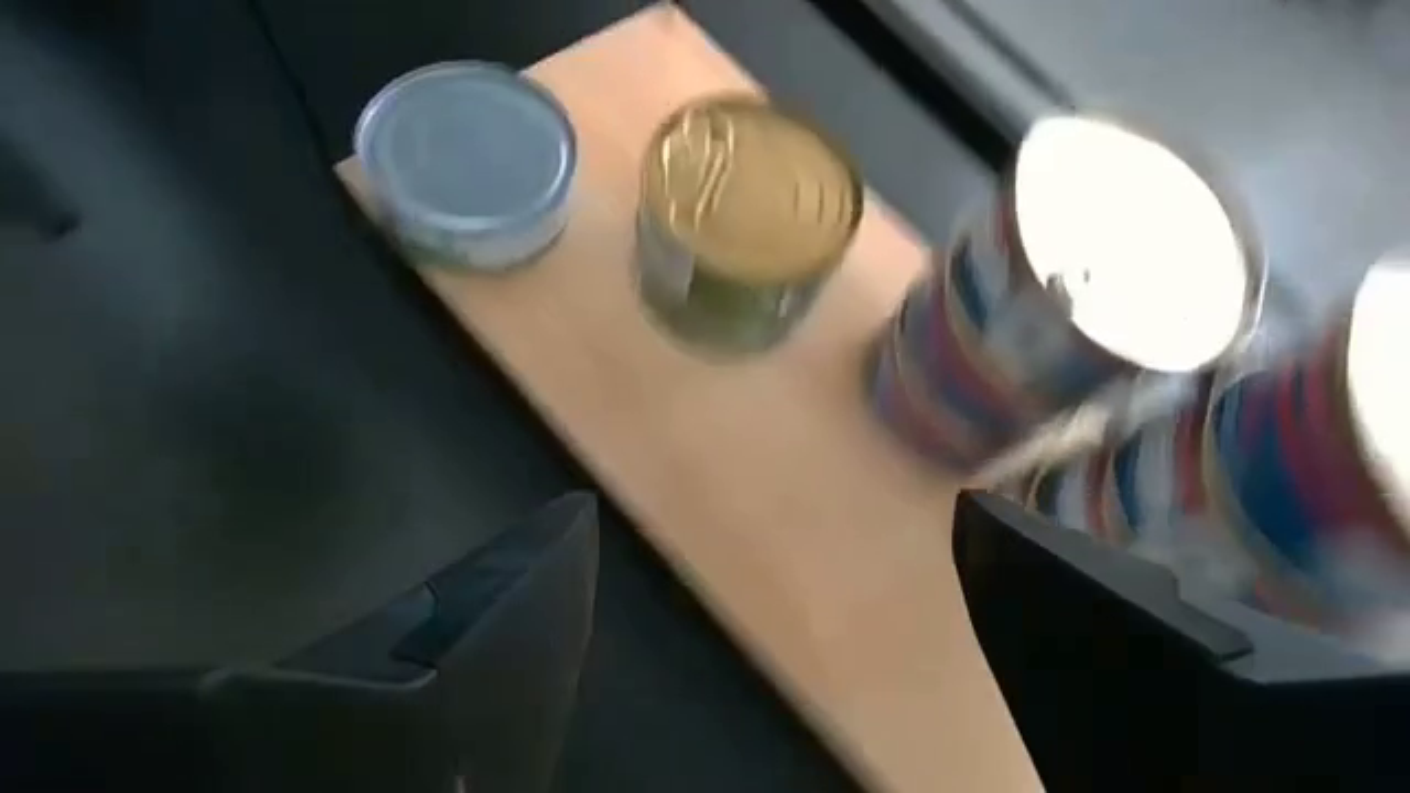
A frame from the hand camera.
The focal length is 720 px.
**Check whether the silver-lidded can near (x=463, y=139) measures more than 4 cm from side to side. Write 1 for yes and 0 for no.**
1

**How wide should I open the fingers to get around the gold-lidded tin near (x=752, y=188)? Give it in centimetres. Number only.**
7.8

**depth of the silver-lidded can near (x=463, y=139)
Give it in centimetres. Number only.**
29.6

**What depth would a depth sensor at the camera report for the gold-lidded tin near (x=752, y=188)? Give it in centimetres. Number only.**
26.7

